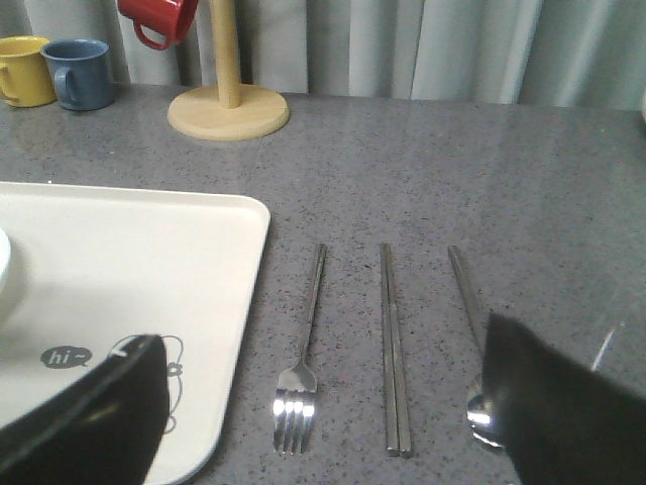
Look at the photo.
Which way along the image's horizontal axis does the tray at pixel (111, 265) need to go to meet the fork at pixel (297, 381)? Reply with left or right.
right

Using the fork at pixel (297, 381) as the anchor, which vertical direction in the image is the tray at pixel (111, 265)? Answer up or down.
up

